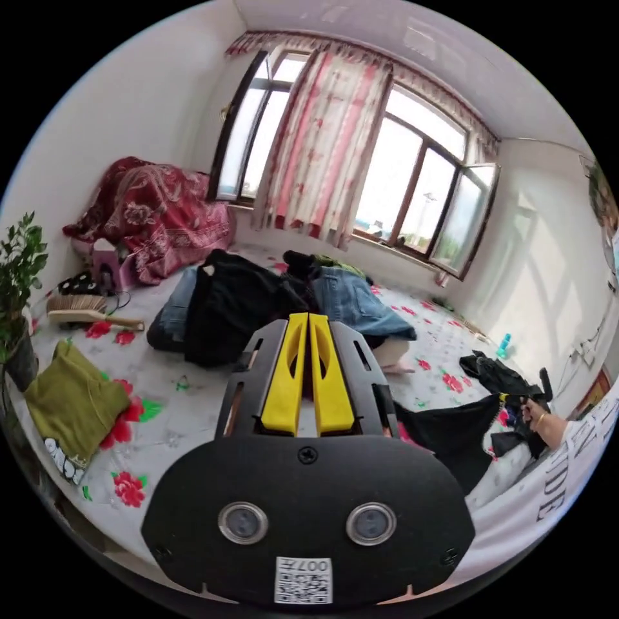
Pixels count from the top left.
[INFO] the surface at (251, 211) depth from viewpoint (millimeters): 1472
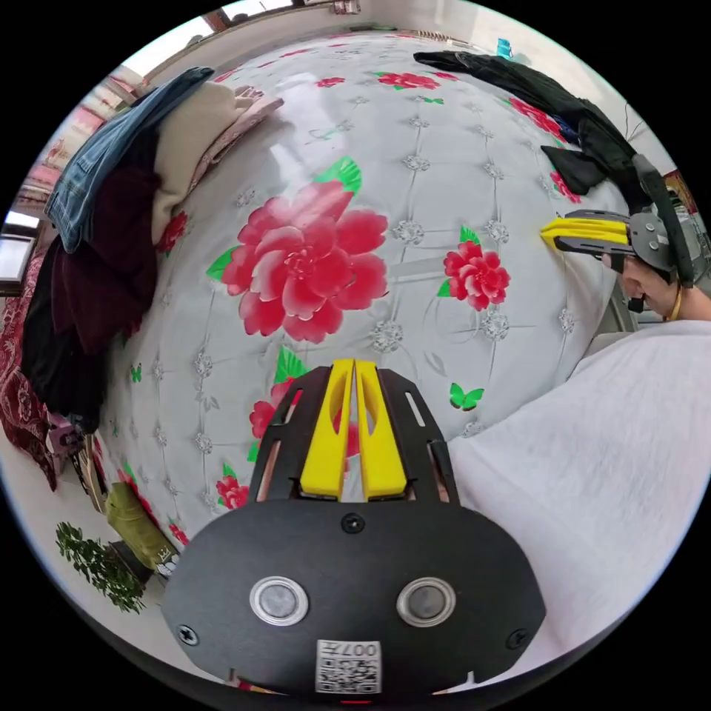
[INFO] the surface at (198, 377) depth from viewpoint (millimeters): 230
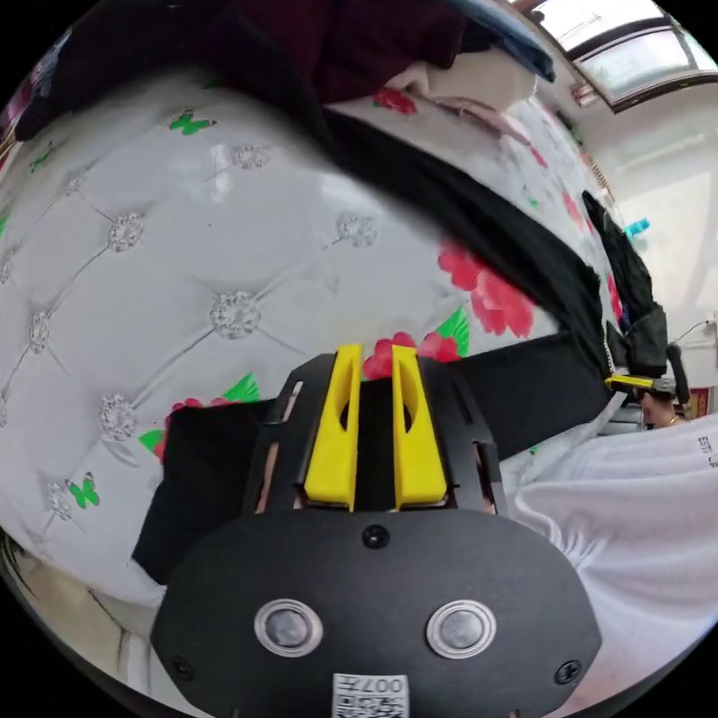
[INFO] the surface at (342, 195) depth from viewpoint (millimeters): 187
